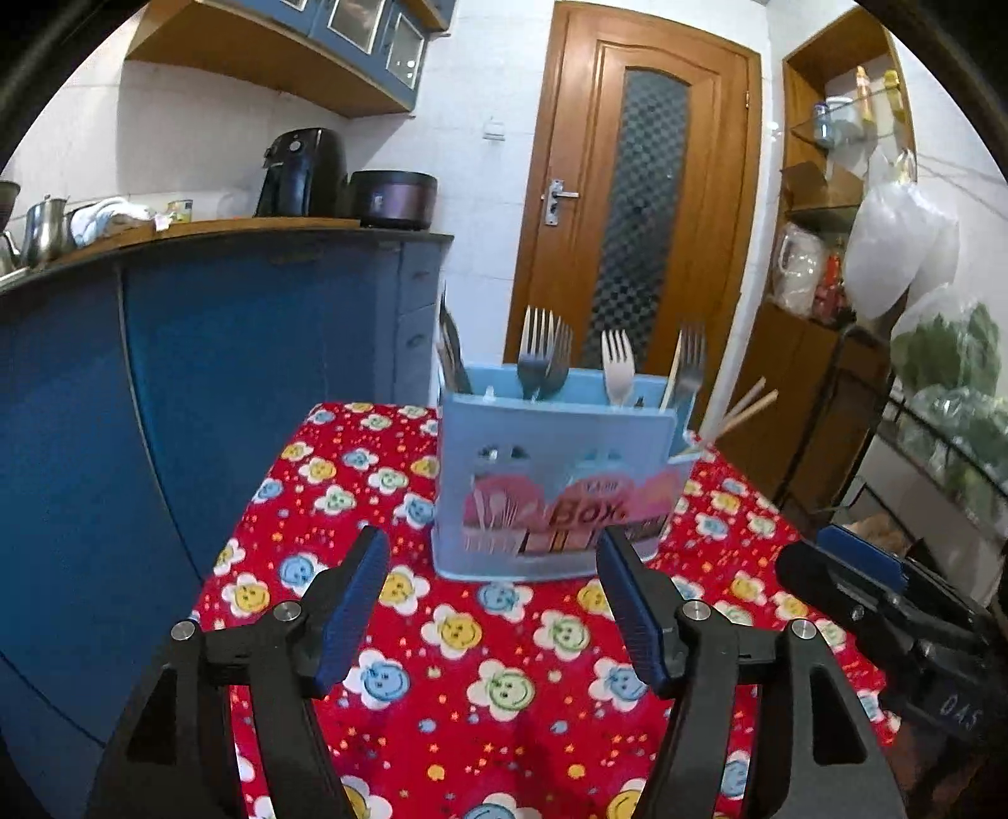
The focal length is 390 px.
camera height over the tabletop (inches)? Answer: 8.8
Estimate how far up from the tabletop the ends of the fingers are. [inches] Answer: 5.2
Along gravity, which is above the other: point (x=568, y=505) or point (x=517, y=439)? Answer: point (x=517, y=439)
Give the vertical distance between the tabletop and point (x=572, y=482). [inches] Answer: 3.6
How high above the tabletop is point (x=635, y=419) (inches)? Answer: 5.4
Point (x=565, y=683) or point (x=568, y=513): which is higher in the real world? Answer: point (x=568, y=513)
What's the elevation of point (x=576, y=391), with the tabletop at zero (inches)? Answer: 5.0
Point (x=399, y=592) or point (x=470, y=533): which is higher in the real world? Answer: point (x=470, y=533)
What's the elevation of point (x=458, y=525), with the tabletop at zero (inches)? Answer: 2.1
